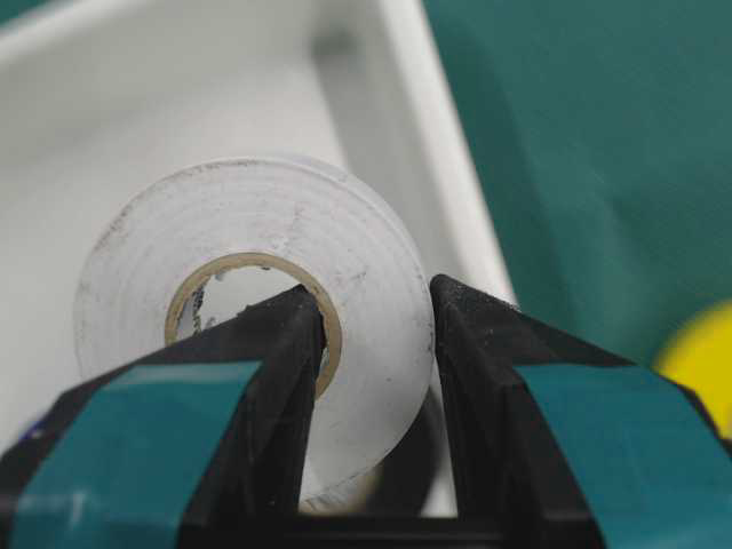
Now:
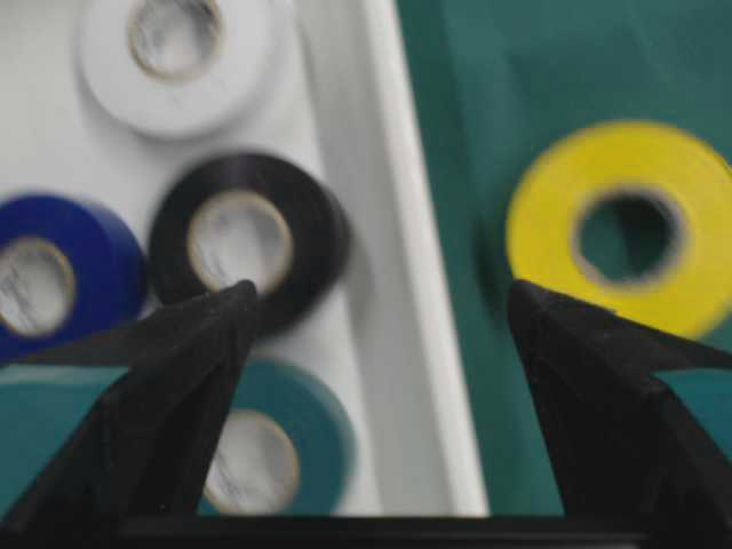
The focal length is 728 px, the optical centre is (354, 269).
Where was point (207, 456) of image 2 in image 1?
on the gripper
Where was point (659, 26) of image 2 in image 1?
out of view
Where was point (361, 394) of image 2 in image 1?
out of view
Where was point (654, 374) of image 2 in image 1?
on the gripper
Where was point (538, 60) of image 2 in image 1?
[650, 201]
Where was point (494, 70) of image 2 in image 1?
[596, 216]
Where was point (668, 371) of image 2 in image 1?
on the gripper
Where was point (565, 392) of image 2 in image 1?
on the gripper
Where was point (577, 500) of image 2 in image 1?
on the gripper
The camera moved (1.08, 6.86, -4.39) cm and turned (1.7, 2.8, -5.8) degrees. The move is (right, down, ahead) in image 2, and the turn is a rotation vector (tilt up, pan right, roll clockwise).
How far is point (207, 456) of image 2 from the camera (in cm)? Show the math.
Match in image 1: it moves with the camera, so can't triangulate
Estimated depth ≈ 13.6 cm
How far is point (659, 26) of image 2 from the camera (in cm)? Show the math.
Match in image 1: out of view, so can't triangulate
Estimated depth ≈ 24.7 cm
